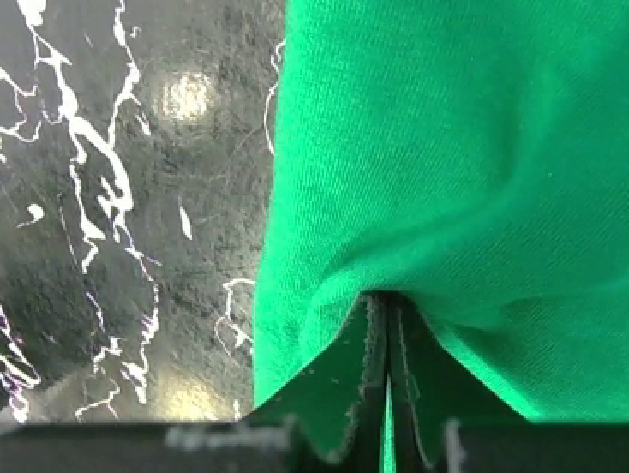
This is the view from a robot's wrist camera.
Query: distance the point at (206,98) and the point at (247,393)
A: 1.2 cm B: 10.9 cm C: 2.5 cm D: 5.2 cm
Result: B: 10.9 cm
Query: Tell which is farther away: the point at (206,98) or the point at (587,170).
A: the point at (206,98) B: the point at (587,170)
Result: A: the point at (206,98)
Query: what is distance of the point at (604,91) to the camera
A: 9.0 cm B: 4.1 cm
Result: A: 9.0 cm
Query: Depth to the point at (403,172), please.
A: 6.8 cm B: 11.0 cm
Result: B: 11.0 cm
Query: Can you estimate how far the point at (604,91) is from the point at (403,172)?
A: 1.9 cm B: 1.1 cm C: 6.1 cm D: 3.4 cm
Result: D: 3.4 cm
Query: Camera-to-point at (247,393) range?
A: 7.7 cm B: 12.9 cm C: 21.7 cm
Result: C: 21.7 cm
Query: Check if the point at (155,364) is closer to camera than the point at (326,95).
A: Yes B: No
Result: B: No
